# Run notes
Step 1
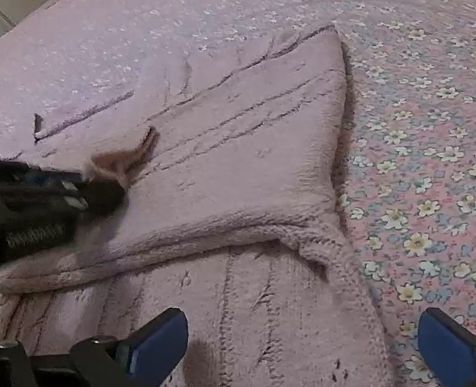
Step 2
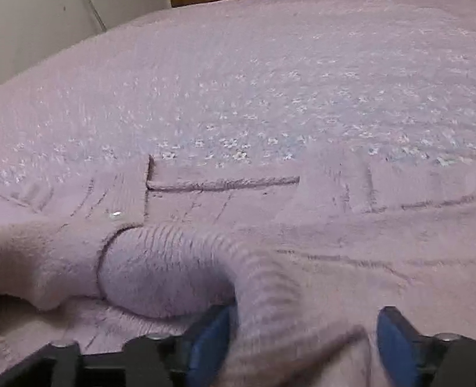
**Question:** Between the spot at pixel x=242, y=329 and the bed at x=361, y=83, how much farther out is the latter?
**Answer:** approximately 0.352m

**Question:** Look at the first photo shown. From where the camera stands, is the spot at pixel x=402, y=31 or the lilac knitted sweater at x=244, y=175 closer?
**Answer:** the lilac knitted sweater at x=244, y=175

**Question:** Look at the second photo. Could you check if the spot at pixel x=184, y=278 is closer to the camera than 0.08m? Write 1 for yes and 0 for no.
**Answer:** 0

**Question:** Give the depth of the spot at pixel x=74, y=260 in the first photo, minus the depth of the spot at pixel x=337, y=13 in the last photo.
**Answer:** -0.684m

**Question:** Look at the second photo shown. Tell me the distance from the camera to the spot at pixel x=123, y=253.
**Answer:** approximately 0.194m

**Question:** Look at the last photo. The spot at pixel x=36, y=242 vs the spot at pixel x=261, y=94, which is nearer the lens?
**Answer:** the spot at pixel x=36, y=242

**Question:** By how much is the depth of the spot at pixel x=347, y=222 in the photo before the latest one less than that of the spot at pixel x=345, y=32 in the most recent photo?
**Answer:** 0.532m

